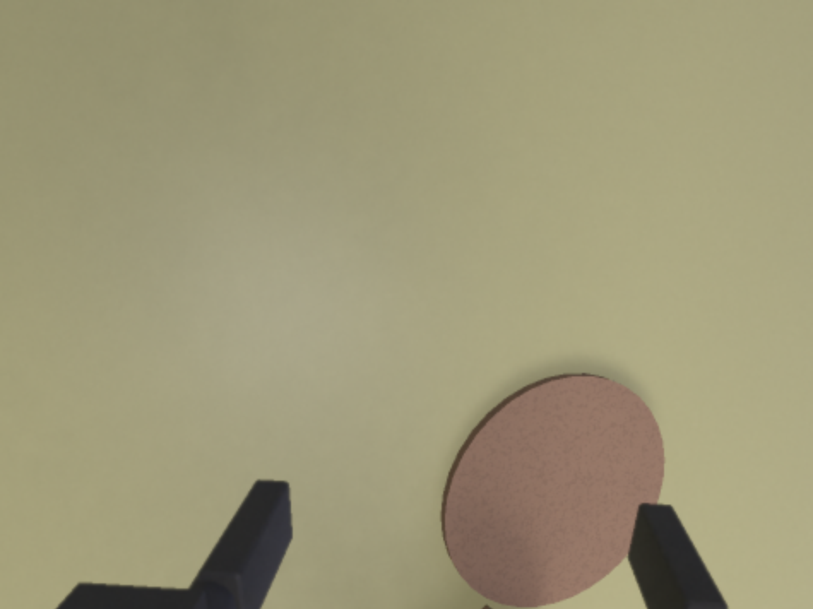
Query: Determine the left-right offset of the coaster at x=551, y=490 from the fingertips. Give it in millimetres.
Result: Right 33 mm.
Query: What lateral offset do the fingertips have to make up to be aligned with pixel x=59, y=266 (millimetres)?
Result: Left 100 mm.
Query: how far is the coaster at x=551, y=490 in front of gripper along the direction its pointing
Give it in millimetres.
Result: About 87 mm.
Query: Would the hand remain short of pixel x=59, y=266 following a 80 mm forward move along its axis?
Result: Nope.
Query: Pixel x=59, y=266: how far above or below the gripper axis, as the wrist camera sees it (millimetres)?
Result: Up 43 mm.
